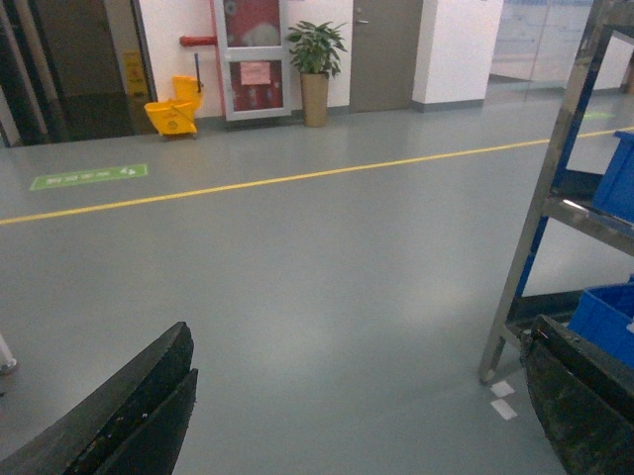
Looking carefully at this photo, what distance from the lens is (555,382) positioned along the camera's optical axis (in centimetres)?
8.7

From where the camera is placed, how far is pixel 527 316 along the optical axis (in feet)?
4.150

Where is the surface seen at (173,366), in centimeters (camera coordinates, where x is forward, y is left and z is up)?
(8.8, 3.3, -2.6)

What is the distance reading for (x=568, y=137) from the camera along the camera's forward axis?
0.907 metres

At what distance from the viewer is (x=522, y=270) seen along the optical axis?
3.569 feet

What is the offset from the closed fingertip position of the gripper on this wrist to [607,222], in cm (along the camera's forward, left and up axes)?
(78.1, -61.2, 7.8)

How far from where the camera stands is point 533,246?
1054 mm

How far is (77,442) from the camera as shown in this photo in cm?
6.6

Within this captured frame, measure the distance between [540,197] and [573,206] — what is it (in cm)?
7.4

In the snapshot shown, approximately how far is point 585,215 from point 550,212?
0.264 feet

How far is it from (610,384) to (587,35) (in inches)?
39.32

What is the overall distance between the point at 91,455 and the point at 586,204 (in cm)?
112.4

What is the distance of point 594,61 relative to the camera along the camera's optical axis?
834 mm

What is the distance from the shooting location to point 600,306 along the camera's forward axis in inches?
40.97

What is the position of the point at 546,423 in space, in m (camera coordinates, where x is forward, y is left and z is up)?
(0.092, -0.051, -0.041)

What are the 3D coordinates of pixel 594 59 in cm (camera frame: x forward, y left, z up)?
(83.2, -55.9, 39.1)

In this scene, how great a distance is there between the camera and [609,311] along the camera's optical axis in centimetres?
102.2
